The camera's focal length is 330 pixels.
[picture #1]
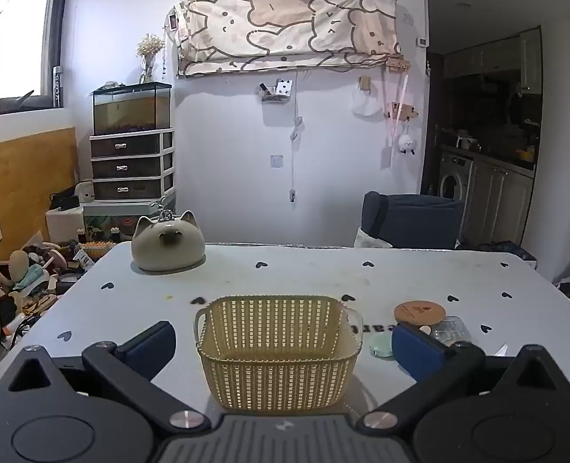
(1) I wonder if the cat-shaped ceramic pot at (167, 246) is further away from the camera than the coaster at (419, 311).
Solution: Yes
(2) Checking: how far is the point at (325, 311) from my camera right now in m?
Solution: 0.46 m
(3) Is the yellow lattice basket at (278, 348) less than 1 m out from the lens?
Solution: Yes
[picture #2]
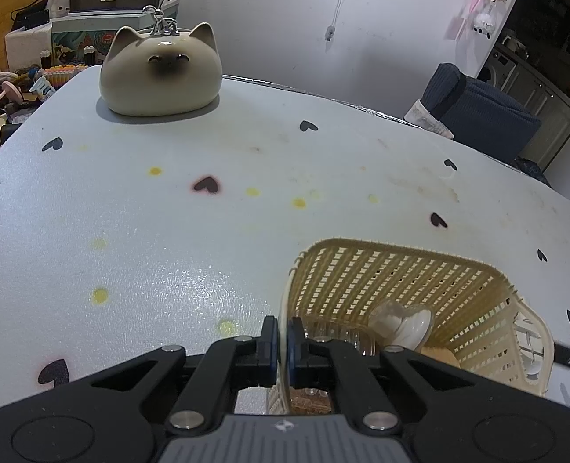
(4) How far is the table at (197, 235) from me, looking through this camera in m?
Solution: 0.30 m
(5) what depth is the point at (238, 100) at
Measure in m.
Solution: 0.47 m
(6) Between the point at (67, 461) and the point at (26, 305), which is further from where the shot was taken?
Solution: The point at (26, 305)
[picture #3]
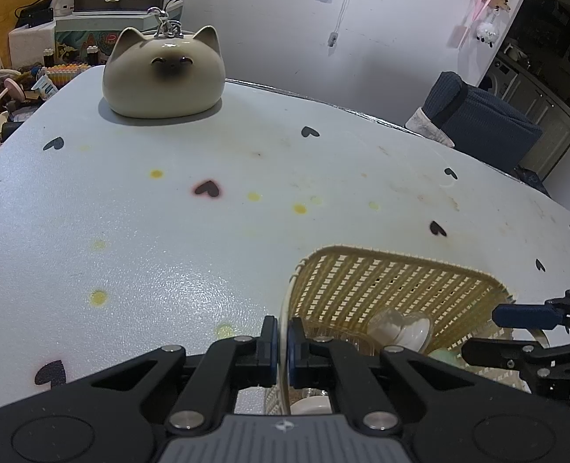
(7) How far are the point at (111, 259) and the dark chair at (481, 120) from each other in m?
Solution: 0.86 m
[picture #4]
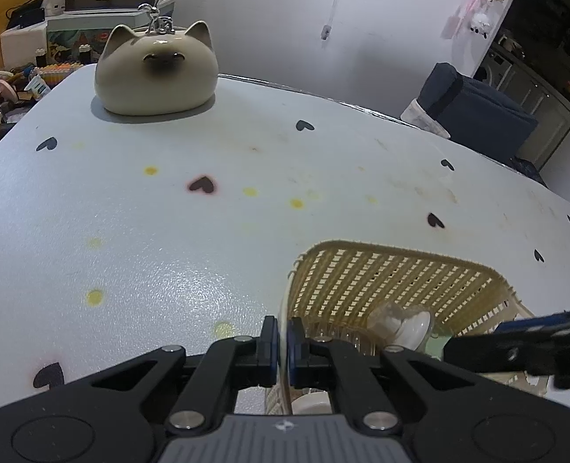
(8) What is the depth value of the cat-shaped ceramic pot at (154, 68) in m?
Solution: 0.34 m
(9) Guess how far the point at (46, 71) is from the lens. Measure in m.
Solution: 0.67 m
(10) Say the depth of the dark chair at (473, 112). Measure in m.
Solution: 0.71 m
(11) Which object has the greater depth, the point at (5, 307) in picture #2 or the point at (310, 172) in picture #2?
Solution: The point at (310, 172) in picture #2
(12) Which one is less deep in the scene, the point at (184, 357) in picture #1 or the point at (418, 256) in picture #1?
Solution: The point at (184, 357) in picture #1
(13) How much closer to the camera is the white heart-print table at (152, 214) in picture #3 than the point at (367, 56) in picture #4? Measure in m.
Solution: 0.74 m
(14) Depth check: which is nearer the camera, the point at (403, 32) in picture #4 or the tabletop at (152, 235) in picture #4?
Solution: The tabletop at (152, 235) in picture #4
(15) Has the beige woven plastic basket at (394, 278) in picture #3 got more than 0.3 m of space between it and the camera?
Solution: No
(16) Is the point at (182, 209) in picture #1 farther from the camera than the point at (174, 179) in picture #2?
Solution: Yes
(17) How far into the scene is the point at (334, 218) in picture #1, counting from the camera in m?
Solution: 1.50 m
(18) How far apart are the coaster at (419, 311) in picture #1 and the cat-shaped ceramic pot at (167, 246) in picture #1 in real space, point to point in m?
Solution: 0.54 m
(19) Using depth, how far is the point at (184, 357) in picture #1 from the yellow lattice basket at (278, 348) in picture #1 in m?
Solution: 0.14 m
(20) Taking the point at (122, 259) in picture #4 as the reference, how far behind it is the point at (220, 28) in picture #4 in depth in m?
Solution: 0.74 m
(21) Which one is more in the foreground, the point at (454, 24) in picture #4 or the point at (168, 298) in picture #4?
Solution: The point at (168, 298) in picture #4
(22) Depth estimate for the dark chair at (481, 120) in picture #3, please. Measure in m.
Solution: 0.71 m
